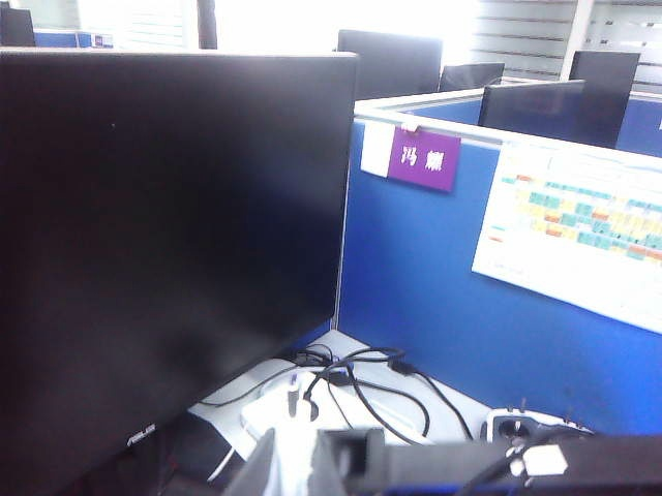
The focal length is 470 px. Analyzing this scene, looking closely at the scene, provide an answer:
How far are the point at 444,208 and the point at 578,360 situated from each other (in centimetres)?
30.1

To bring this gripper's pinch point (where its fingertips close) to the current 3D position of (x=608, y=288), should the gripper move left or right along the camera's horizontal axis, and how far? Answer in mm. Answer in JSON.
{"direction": "right", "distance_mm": 374}

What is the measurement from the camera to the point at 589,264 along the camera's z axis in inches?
25.48

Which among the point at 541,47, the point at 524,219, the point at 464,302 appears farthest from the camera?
the point at 541,47

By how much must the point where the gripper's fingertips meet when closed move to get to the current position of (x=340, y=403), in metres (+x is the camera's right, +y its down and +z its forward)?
(0.011, 0.200, 0.628)

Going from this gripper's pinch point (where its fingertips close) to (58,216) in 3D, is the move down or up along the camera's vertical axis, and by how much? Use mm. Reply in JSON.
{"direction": "up", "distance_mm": 61}

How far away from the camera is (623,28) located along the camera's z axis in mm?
1617

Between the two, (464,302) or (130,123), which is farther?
(464,302)

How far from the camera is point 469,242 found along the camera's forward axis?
0.752 m

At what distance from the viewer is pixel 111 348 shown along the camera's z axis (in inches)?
15.90

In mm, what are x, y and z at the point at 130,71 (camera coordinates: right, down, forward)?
(-151, -128, 340)

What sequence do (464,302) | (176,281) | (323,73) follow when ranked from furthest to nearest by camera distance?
1. (464,302)
2. (323,73)
3. (176,281)

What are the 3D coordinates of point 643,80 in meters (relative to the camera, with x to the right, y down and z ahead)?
(1.049, -0.584, 1.624)

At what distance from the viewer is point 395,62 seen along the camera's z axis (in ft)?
4.429

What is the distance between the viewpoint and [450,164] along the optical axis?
73.6cm

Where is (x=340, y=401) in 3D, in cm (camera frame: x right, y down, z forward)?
(0.1, 23.5, 72.6)

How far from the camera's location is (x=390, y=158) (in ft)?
2.633

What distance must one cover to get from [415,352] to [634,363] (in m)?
0.356

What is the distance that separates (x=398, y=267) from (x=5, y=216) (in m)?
0.643

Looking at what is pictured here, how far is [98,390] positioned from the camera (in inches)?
16.05

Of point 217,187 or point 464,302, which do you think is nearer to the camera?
point 217,187

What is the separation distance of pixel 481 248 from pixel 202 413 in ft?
1.612

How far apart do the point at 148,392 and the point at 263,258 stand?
0.176 meters

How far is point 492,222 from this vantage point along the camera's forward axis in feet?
2.352

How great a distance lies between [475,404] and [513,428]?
0.356 feet

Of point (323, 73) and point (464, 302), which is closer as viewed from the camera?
point (323, 73)

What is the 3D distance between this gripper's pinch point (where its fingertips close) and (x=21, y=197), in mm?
300
